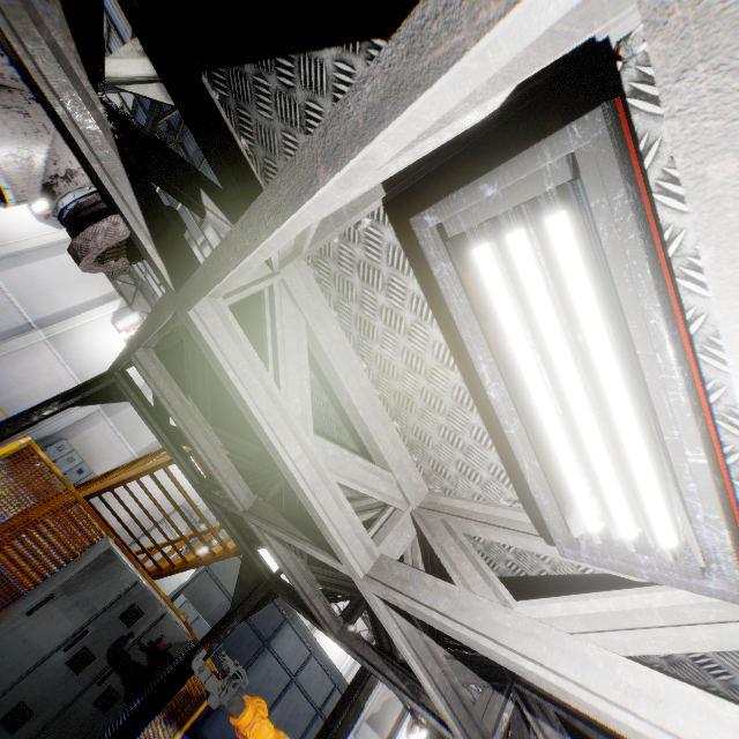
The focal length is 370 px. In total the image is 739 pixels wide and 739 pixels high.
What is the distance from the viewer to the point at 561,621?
1628 millimetres

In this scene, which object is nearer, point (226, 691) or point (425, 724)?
point (226, 691)

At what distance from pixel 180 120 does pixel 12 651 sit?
473 inches

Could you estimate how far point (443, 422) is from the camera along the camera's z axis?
2.29 meters

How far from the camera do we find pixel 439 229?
1.30 metres

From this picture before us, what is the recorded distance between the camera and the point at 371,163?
3.09 feet

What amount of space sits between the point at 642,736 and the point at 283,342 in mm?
2212

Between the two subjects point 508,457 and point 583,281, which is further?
point 508,457

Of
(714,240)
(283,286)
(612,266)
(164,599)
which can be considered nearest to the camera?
(714,240)

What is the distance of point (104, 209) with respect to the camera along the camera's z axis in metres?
1.82

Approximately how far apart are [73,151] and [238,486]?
10.4 feet

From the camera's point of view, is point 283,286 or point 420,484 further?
point 420,484

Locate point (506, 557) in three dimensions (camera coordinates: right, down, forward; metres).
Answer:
(0.97, 1.33, 2.62)

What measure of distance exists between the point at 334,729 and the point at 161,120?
16.0 metres

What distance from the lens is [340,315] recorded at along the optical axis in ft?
7.91

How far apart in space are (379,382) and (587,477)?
1373mm

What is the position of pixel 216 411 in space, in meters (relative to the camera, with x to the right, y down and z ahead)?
(-2.29, 0.63, 5.53)

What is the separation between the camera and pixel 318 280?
2.36m

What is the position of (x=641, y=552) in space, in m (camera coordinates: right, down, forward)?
(1.03, 0.69, 1.40)

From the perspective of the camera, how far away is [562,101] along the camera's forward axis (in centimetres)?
114

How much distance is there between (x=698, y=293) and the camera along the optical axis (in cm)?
117

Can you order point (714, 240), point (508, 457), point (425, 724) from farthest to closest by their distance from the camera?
point (425, 724) > point (508, 457) > point (714, 240)

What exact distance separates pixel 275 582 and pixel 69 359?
62.3ft
